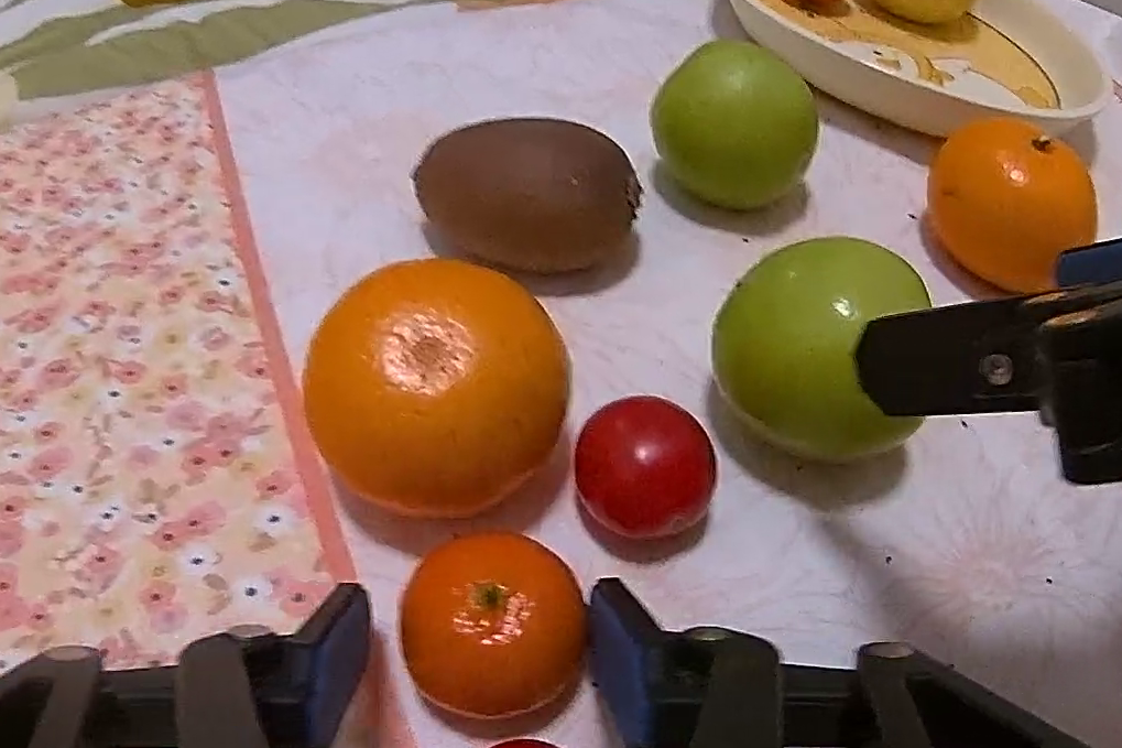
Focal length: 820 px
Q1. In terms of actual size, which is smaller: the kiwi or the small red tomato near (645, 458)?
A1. the small red tomato

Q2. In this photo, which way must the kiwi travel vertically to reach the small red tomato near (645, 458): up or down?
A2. down

